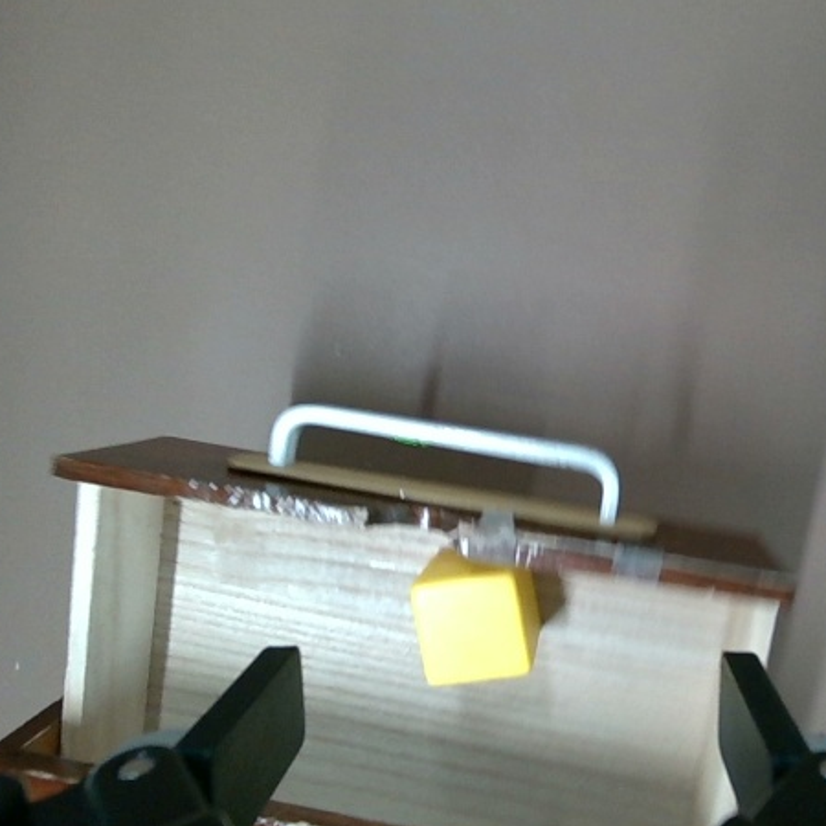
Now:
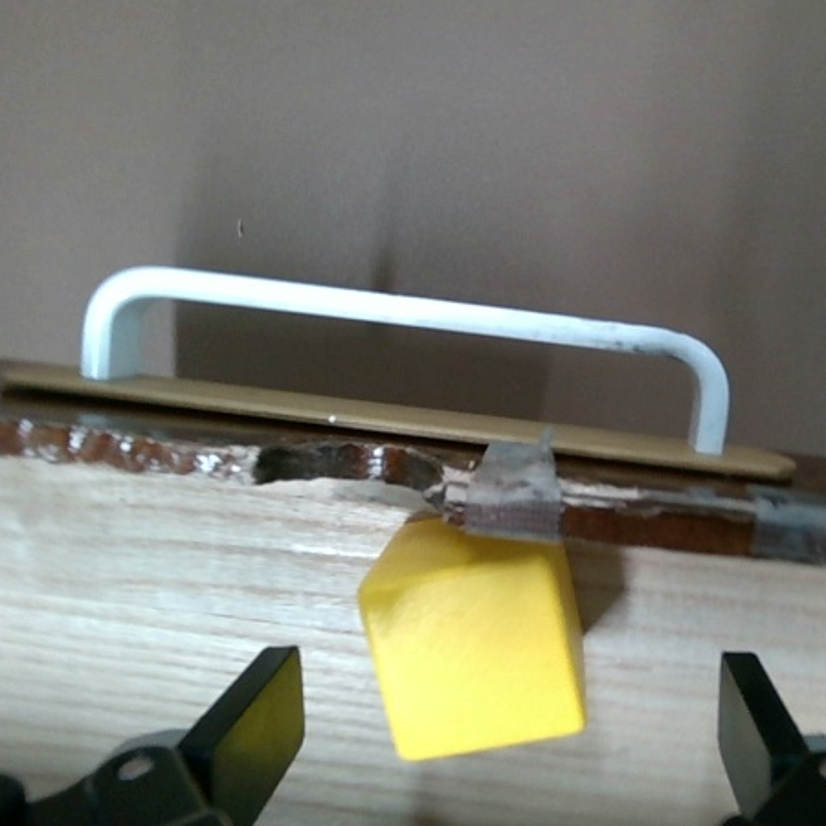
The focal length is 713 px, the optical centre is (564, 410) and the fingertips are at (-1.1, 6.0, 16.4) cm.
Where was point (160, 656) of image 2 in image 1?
[287, 626]
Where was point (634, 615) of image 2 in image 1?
[573, 617]
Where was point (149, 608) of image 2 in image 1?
[283, 596]
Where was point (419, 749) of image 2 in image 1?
[439, 678]
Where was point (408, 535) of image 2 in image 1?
[438, 560]
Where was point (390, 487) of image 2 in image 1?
[430, 532]
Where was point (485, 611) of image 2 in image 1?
[477, 604]
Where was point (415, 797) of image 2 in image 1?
[435, 724]
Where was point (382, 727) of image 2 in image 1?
[417, 677]
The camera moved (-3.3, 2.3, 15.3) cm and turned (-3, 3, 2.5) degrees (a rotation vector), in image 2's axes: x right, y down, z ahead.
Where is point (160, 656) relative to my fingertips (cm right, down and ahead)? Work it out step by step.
Same point in image 1: (287, 626)
Lens distortion: small
Without the rotation = (287, 626) rotated by (3, -3, -2.5) degrees = (257, 603)
Shift in x = 257 − 160 = 97 px
Pixels from centre = 257 − 564 = -307 px
Depth = (focal length × move right − pixels from centre × move ahead) / shift = (713 × (-3.3) − (-307) × 15.3) / 97 = (-2352.9 − (-4697.1)) / 97 = 2344.2 / 97 = 24.2 cm
Right of the camera ≈ -13.9 cm
Down from the camera ≈ 8.5 cm
Offset = (right, down, depth) − fingertips = (-13.9, 8.5, 24.2) − (-1.1, 6.0, 16.4) = (-12.8, 2.5, 7.8) cm
Is that point where the fingertips would close? no
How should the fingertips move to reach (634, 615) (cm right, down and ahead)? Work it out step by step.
Same point in image 1: (573, 617)
Lens distortion: small
Without the rotation = (573, 617) rotated by (3, -3, -2.5) degrees = (544, 577)
Shift in x = 544 − 634 = -90 px
Pixels from centre = 544 − 564 = -20 px
Depth = (focal length × move right − pixels from centre × move ahead) / shift = (713 × (-3.3) − (-20) × 15.3) / (-90) = (-2352.9 − (-306)) / (-90) = -2046.9 / (-90) = 22.7 cm
Right of the camera = (x − centre x) × depth / focal length = (634 − 564) × 22.7 / 713 = 2.2 cm
Down from the camera = (y − centre y) × depth / focal length = (615 − 410) × 22.7 / 713 = 6.5 cm
Offset = (right, down, depth) − fingertips = (2.2, 6.5, 22.7) − (-1.1, 6.0, 16.4) = (3.3, 0.5, 6.3) cm
Is that point where the fingertips would close? no
